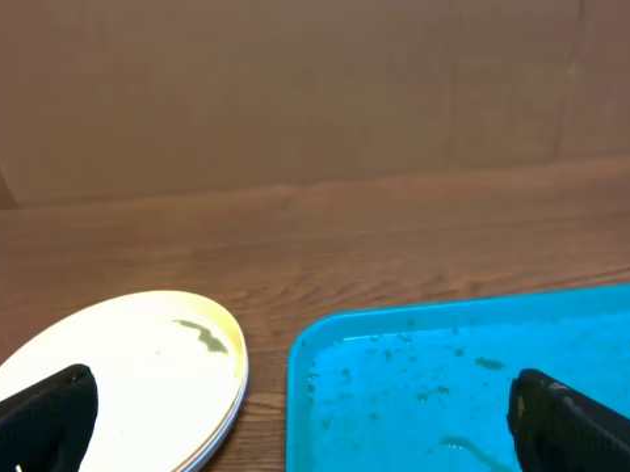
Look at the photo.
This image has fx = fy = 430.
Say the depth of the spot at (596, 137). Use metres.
Estimated at 0.592 m.

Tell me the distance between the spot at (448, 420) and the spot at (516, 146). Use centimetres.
I get 45.5 cm.

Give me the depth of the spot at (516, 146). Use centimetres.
It's 59.9 cm away.

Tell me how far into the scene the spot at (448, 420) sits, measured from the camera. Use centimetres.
The camera is 26.7 cm from the spot at (448, 420).

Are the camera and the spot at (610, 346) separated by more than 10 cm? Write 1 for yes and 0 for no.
1

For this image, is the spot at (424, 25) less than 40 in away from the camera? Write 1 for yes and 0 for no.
1

